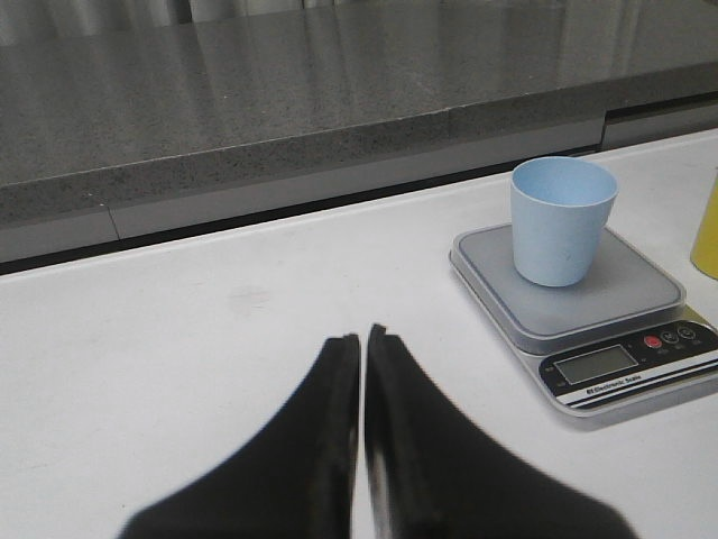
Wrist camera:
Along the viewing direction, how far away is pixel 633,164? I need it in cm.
67.1
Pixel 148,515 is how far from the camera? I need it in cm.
5.5
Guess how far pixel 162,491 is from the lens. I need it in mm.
356
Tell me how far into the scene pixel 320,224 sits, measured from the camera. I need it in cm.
60.8
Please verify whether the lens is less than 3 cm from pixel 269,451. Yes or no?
no
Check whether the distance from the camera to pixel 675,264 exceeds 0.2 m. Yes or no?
yes
